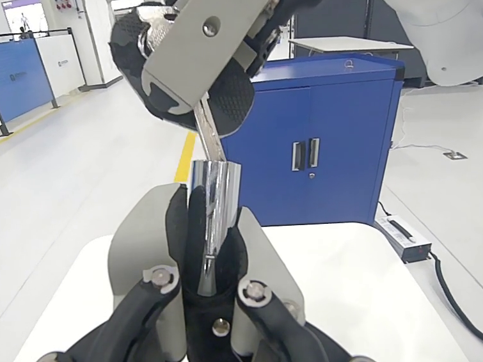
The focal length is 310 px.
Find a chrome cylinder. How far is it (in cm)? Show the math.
Pixel: (218, 179)
Edge pixels: (209, 295), (216, 161)
Span in the image = sqrt((216 - 209)^2 + (295 - 161)^2) = 134 px
True span: about 4.8 cm
Distance from the camera = focal length * true span / span in the image = 310 * 4.8 / 134 = 11.1 cm
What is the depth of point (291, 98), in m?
1.00
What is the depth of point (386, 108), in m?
1.01
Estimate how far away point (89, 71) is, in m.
5.51
